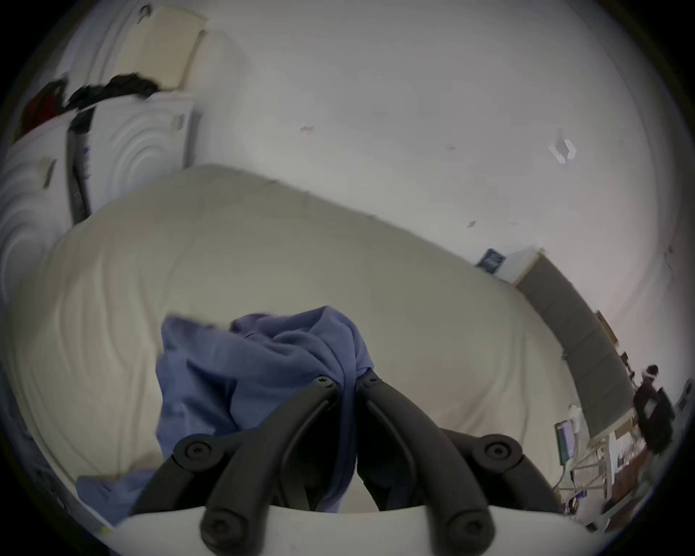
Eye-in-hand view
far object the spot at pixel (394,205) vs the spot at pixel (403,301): The spot at pixel (394,205)
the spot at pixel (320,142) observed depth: 81.0 cm
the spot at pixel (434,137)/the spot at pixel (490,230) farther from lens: The spot at pixel (490,230)
